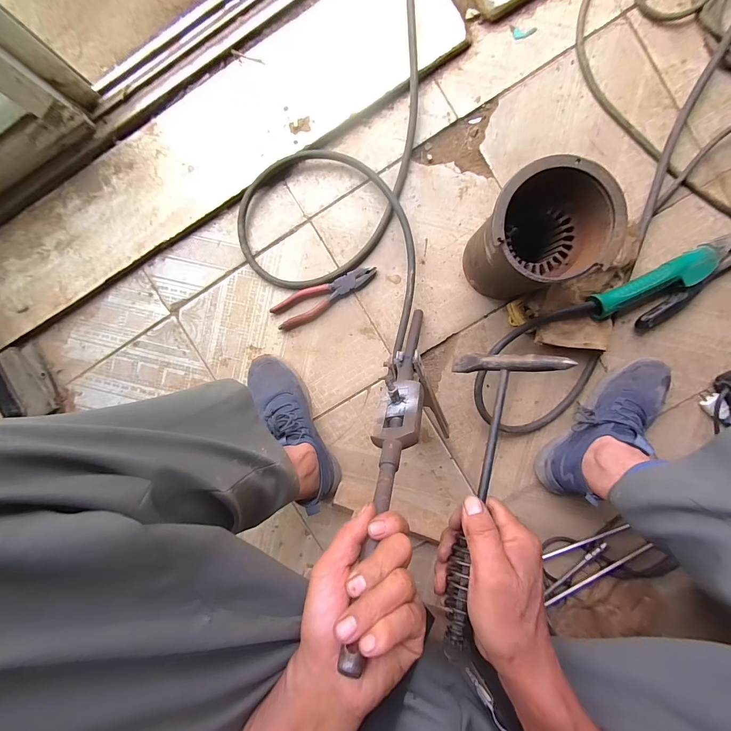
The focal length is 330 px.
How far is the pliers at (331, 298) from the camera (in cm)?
57.2
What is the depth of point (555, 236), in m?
0.400
